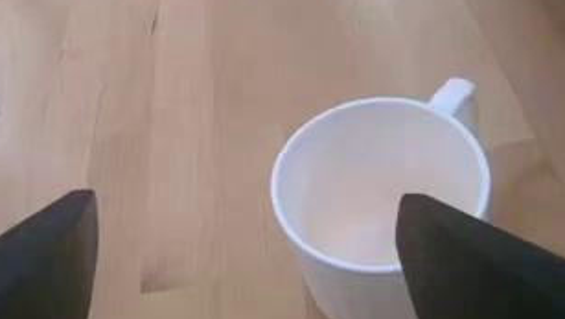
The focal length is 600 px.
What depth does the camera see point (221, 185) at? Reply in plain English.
The distance between the lens and point (221, 185) is 38.0cm.
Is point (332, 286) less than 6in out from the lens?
no
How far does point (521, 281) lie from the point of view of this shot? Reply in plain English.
Point (521, 281) has a depth from the camera of 7.9cm.
